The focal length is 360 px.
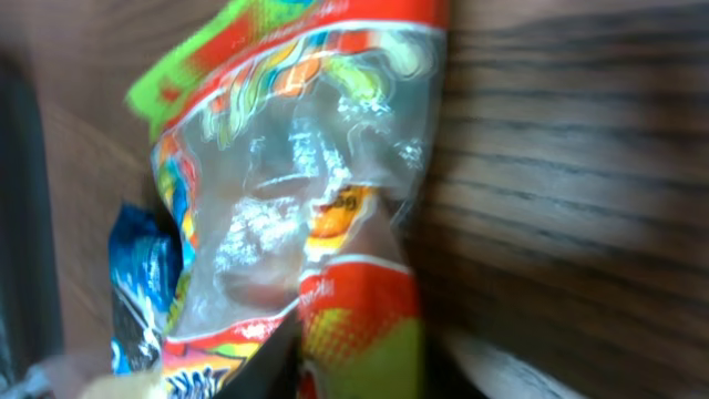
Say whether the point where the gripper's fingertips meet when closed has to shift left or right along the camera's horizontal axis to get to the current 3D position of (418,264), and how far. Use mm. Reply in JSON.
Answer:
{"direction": "right", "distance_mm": 20}

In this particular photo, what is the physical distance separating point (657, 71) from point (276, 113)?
79mm

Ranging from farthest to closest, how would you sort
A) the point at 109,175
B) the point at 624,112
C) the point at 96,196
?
1. the point at 96,196
2. the point at 109,175
3. the point at 624,112

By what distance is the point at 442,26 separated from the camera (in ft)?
0.270

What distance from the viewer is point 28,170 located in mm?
315

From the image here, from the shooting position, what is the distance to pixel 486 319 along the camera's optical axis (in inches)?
3.76

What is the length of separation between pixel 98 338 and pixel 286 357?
33.9 cm

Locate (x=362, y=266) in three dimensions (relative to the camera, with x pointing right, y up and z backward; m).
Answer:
(0.002, -0.014, -0.072)

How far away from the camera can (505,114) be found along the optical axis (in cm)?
8.4

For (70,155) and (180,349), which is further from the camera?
(70,155)

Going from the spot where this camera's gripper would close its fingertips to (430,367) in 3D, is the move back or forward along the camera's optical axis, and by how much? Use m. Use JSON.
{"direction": "back", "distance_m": 0.029}

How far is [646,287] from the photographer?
0.240 feet

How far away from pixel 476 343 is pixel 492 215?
0.119 ft

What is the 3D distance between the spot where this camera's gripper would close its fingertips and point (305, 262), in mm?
27

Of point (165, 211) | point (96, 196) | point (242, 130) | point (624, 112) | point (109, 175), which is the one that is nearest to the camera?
point (624, 112)

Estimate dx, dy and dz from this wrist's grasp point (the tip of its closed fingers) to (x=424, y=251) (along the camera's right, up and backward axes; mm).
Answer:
(21, 20, -8)

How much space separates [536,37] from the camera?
7.8 centimetres

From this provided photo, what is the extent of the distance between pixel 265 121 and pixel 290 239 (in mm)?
31

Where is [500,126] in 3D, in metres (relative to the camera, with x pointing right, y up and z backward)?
(0.035, 0.017, -0.085)

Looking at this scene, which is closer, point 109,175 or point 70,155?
point 109,175

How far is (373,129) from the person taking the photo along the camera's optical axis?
0.264ft

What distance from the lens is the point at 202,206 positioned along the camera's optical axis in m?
0.111

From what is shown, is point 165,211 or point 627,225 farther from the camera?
point 165,211

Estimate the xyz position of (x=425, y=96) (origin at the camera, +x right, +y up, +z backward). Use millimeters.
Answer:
(17, 23, -81)

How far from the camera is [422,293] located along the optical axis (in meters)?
0.106

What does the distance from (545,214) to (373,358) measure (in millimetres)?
51
